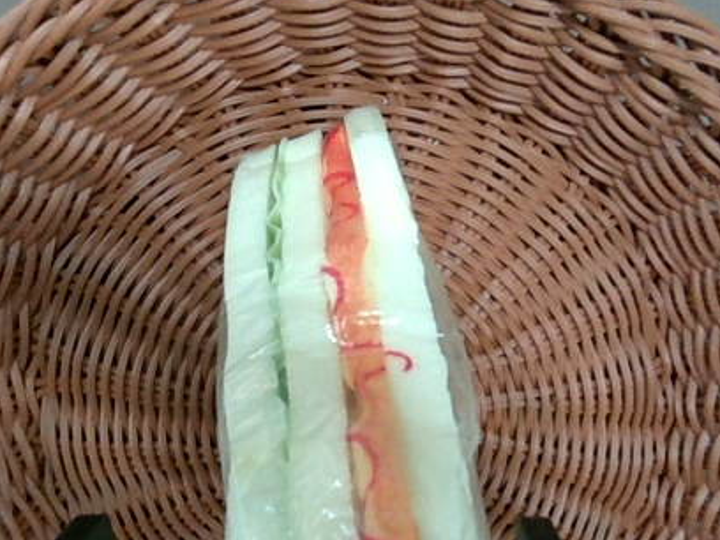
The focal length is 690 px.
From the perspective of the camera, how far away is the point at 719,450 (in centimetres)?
21.3

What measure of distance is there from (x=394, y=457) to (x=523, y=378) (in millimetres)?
109

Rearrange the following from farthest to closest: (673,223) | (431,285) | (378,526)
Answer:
1. (673,223)
2. (431,285)
3. (378,526)

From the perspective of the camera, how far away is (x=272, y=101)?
22.4 centimetres

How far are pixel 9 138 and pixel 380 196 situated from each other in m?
0.104

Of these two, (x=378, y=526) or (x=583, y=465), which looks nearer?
(x=378, y=526)

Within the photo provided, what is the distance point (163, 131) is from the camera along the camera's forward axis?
21.9 cm

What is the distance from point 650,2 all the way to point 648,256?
8.3 cm

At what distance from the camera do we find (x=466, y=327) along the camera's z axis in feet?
0.743

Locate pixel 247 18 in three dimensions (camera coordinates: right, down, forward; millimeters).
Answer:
(-31, -70, 196)

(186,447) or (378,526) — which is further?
(186,447)

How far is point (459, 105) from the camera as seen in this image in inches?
8.80

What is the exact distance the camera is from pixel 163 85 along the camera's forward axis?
20.7cm

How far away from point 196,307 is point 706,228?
0.161 metres

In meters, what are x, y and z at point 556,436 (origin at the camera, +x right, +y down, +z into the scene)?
(0.067, 0.057, 0.230)

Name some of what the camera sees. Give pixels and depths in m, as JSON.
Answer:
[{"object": "basket", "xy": [683, 230], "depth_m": 0.211}]

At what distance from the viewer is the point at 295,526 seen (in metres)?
0.124

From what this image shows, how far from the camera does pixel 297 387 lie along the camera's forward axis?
14.3 cm
